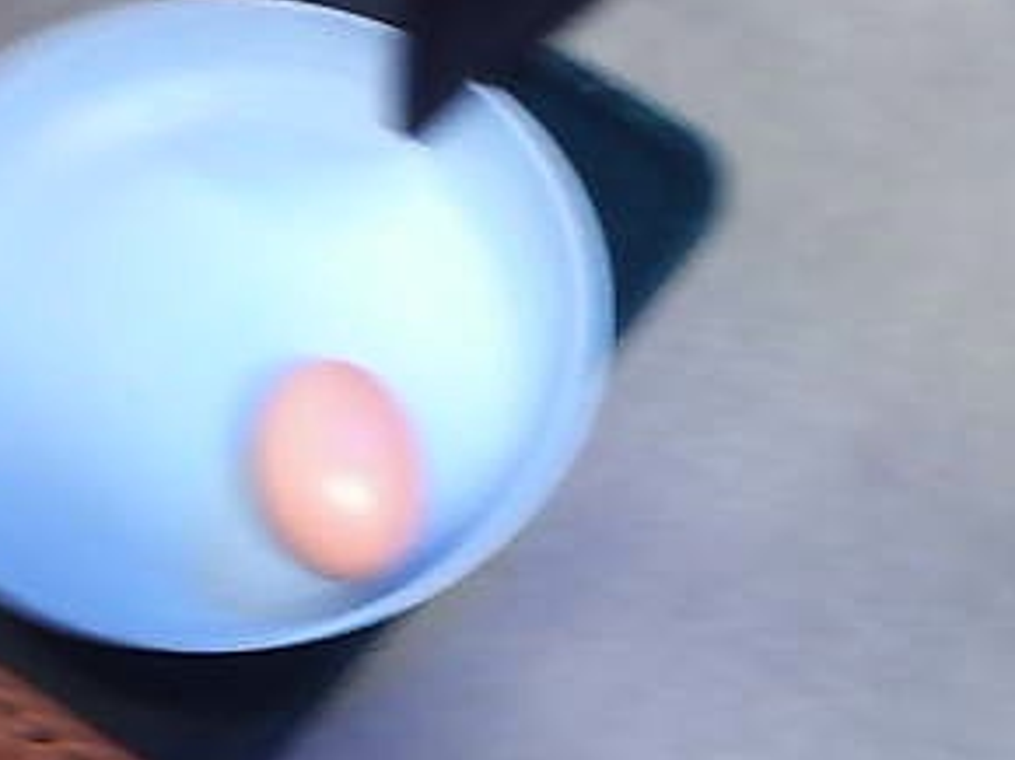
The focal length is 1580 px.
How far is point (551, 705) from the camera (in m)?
0.433
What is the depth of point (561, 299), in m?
0.462
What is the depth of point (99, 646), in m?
0.432
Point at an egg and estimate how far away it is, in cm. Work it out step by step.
Location: (337, 446)
Opposite edges: (253, 471), (421, 471)
Apparent size = 421 - 253 = 168 px
Real size ≈ 4.5 cm
Distance from the camera = focal length × real size / apparent size = 1580 × 4.5 / 168 = 42.3 cm
